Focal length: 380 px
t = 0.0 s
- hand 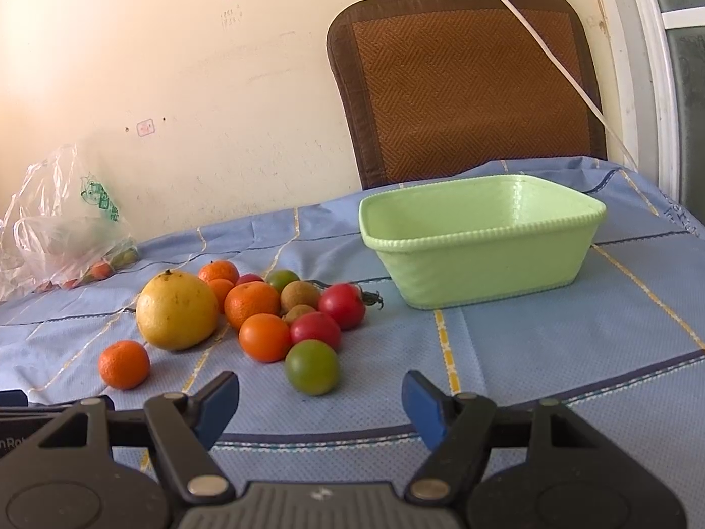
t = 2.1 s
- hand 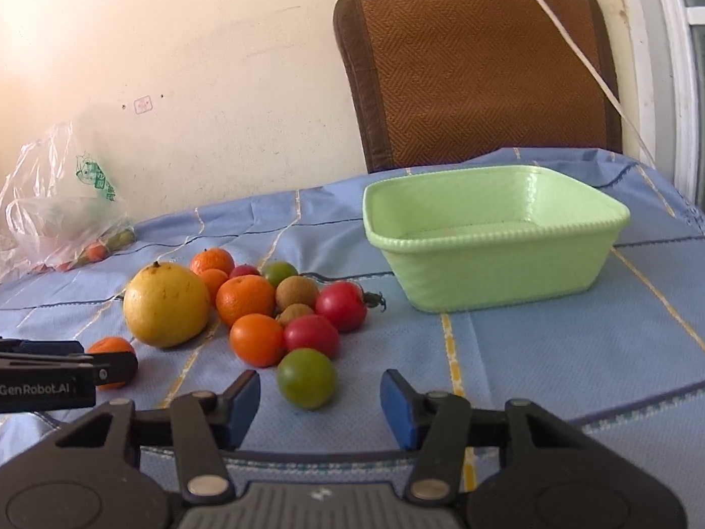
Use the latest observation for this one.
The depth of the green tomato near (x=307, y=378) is 17.0 centimetres.
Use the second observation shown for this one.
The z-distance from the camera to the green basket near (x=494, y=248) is 17.9 centimetres.
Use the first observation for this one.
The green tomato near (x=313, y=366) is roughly 2.8 centimetres across.
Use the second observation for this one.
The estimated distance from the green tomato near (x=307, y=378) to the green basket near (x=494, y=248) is 11.4 centimetres.
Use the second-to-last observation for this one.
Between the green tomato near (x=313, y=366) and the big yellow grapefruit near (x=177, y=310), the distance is 11.5 centimetres.
